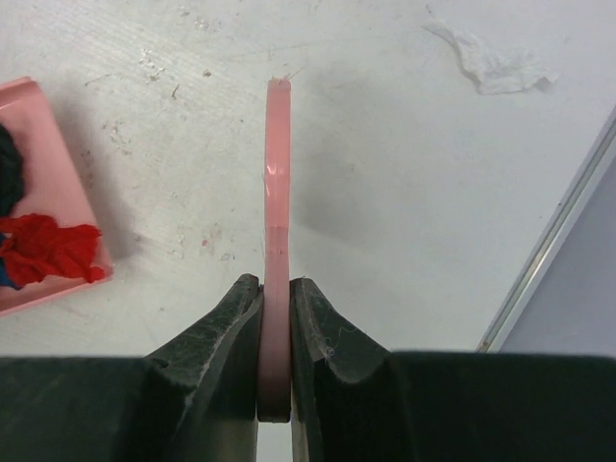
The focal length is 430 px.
Looking through the camera, the red scrap at 47,247 is about 288 mm away.
For the surface at 167,243 versus the surface at 437,407, the deeper object is the surface at 167,243.
In the real scene, the surface at 310,41 and the red scrap at 47,247 are separated by 245 mm, point to point.
From where the picture was taken, the surface at 183,303 is about 350 mm away.
The surface at 241,282 lies at roughly 127 mm from the camera.
distance from the surface at 513,159 to the surface at 241,282 is roughly 315 mm
The camera depth at the surface at 513,159 is 365 mm.
The segment joining the surface at 222,224 and the surface at 167,243 has a length of 47 mm.
